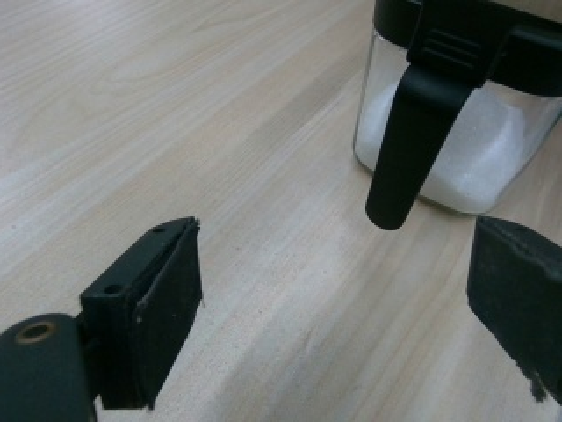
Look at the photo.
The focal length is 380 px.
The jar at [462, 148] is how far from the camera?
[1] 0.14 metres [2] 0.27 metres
[1]
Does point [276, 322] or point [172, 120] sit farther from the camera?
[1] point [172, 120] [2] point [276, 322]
[1]
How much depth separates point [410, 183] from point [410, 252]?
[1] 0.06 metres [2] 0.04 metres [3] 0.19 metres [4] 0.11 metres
[2]
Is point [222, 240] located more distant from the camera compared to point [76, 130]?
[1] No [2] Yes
[1]
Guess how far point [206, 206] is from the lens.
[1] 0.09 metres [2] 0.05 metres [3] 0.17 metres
[3]
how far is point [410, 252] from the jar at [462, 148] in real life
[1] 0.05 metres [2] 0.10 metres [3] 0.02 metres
[1]
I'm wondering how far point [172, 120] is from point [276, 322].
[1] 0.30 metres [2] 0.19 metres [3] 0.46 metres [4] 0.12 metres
[4]
